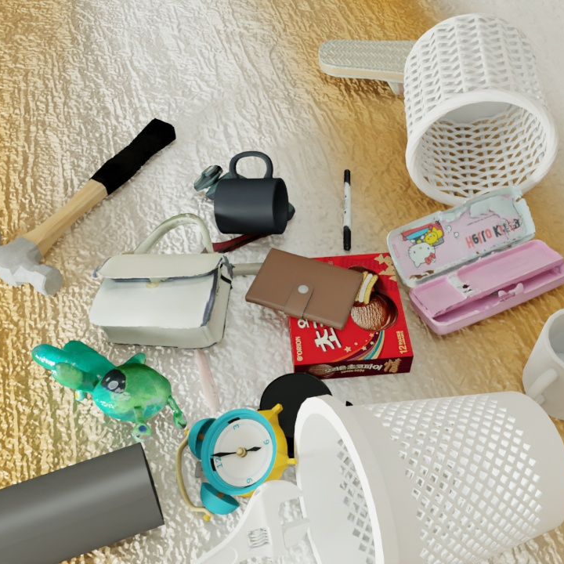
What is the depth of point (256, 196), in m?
0.876
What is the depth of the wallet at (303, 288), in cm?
84.2
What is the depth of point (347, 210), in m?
0.971
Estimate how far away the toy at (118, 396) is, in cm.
76.3
